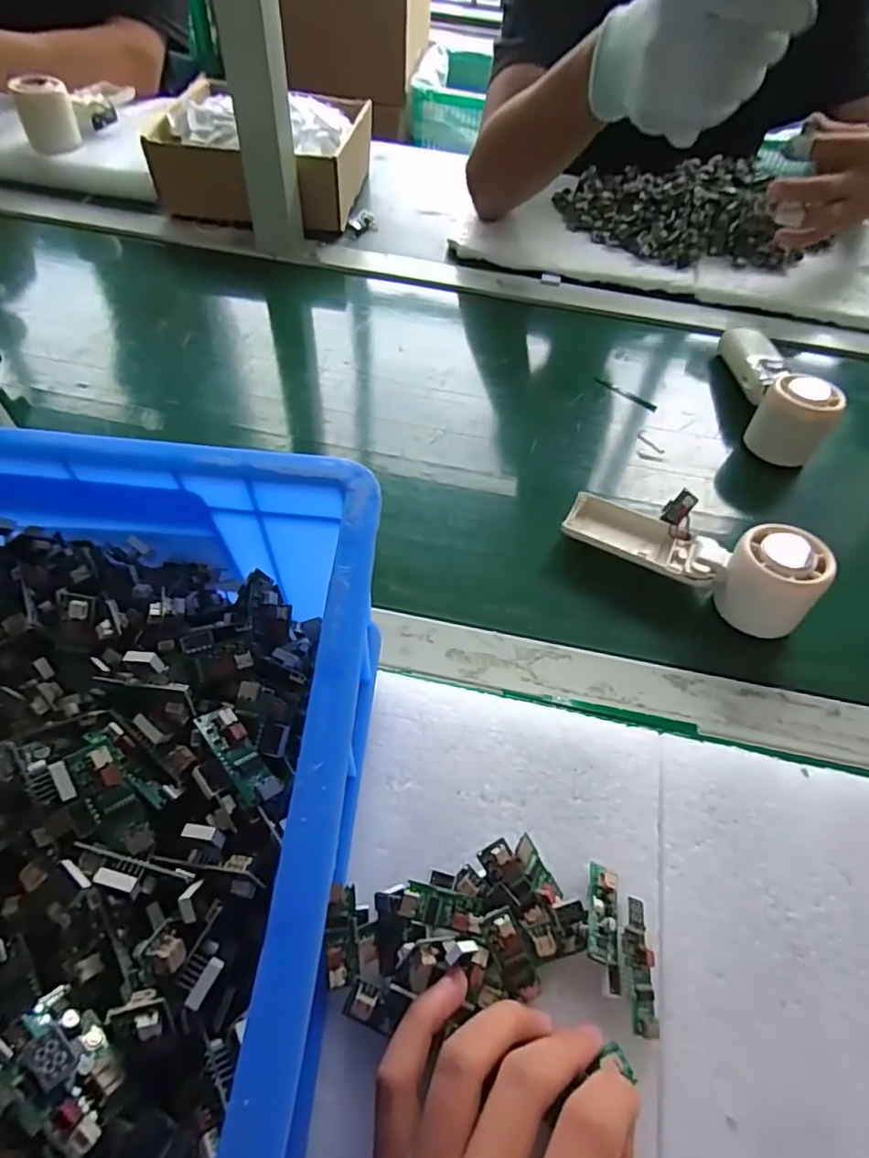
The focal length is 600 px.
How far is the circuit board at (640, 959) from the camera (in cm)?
25.3
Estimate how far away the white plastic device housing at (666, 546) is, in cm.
40.8
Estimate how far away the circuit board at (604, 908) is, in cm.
26.3
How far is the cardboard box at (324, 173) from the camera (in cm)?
68.8
